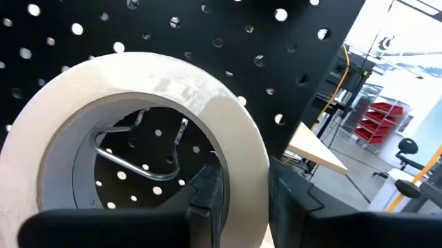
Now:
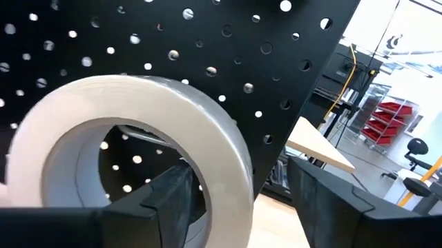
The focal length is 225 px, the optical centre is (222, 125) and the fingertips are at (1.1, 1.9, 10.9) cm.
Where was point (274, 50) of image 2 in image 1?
[269, 62]
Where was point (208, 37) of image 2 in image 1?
[198, 47]
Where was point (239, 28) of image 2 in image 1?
[232, 38]
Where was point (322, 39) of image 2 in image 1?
[320, 50]
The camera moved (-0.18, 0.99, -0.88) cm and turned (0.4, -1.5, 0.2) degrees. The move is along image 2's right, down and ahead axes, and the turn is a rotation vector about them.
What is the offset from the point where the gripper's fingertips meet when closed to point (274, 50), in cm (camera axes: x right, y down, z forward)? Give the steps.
Same point in image 1: (269, 62)
Lens distortion: small
Corrected for the turn = (269, 62) rotated by (-0.4, 1.5, -0.2) degrees = (275, 63)
Disparity in y = 63 - 50 = 13 px
Pixels from centre = 63 - 125 = -62 px
Depth = (focal length × move down - pixels from centre × move ahead) / disparity = (225 × 0.99 - (-62) × (-0.88)) / 13 = (222.75 - 54.56) / 13 = 168.19 / 13 = 12.9 cm
Right of the camera = (x - centre x) × depth / focal length = (274 - 222) × 12.9 / 225 = 3.0 cm
Down from the camera = (y - centre y) × depth / focal length = (50 - 125) × 12.9 / 225 = -4.3 cm
Offset = (right, down, depth) - fingertips = (3.0, -4.3, 12.9) - (1.1, 1.9, 10.9) = (1.9, -6.2, 2.0) cm
Is that point where the fingertips would close? no
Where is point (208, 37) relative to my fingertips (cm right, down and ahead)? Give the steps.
Same point in image 1: (198, 47)
Lens distortion: small
Corrected for the turn = (198, 47) rotated by (-0.4, 1.5, -0.2) degrees = (204, 49)
Disparity in y = 49 - 37 = 12 px
Pixels from centre = 49 - 125 = -76 px
Depth = (focal length × move down - pixels from centre × move ahead) / disparity = (225 × 0.99 - (-76) × (-0.88)) / 12 = (222.75 - 66.88) / 12 = 155.87 / 12 = 13.0 cm
Right of the camera = (x - centre x) × depth / focal length = (208 - 222) × 13.0 / 225 = -0.8 cm
Down from the camera = (y - centre y) × depth / focal length = (37 - 125) × 13.0 / 225 = -5.1 cm
Offset = (right, down, depth) - fingertips = (-0.8, -5.1, 13.0) - (1.1, 1.9, 10.9) = (-1.9, -7.0, 2.1) cm
Is that point where the fingertips would close? no
